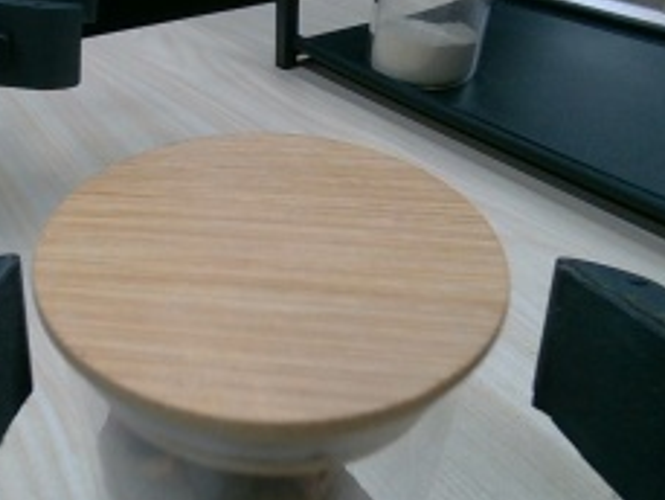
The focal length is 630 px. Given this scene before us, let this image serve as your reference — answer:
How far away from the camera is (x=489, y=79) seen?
0.36 meters

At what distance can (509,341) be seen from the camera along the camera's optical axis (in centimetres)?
21.0

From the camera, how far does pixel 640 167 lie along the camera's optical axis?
11.45 inches

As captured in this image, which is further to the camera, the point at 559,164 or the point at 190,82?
the point at 190,82

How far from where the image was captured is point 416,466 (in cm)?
9.2

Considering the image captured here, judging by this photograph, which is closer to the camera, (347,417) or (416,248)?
(347,417)

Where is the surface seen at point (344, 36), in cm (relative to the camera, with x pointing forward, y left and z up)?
(39.9, -0.6, 13.3)

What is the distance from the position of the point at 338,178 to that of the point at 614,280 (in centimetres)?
4.3

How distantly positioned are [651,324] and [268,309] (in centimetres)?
4.7

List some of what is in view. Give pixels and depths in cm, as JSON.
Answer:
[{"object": "lid", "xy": [268, 280], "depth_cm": 8.5}]

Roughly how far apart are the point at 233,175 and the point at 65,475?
0.10m

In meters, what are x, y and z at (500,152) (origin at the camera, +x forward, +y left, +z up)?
(0.314, -0.077, 0.046)

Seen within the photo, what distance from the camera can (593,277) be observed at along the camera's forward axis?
3.75 inches

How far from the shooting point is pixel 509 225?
26.4cm

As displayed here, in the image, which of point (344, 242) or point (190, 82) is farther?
point (190, 82)

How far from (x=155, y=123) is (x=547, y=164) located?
184 mm

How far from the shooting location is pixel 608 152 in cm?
29.9

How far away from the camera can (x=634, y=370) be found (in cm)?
8.8
